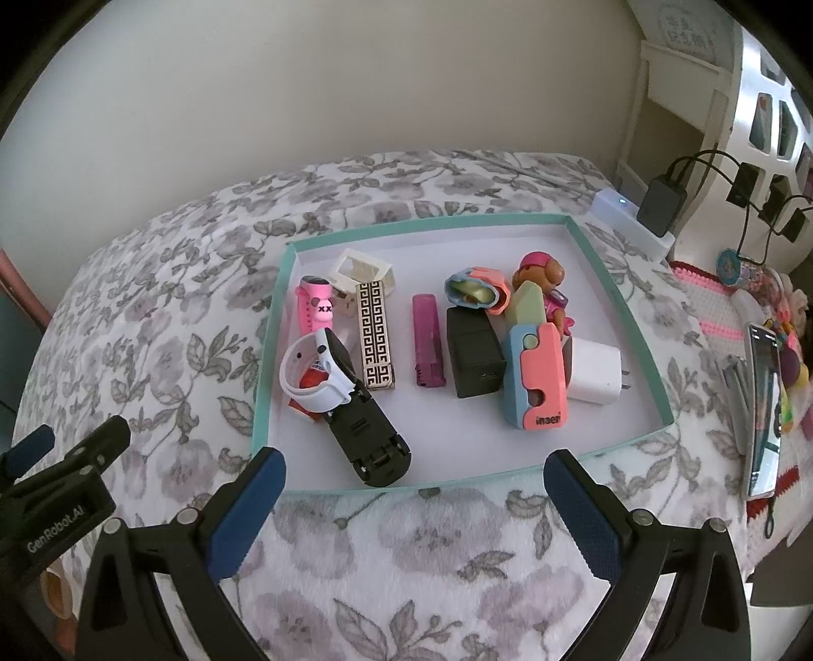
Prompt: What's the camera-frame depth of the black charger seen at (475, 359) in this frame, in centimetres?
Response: 18.5 centimetres

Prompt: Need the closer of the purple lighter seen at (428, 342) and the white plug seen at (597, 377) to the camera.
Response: the white plug

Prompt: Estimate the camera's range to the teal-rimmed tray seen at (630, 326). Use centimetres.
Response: 21.0 centimetres

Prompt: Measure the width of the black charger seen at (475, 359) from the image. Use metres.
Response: 0.032 metres

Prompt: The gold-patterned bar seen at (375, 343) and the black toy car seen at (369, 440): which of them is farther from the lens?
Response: the gold-patterned bar

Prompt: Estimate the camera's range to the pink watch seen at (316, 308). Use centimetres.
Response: 20.9 centimetres

